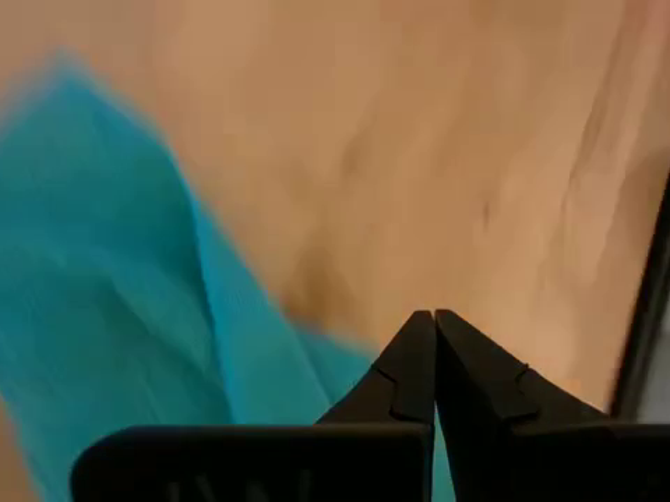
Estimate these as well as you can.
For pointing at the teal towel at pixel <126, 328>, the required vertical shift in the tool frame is down.
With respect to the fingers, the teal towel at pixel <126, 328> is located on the left.
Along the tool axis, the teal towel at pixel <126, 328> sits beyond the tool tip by 6.0 centimeters.
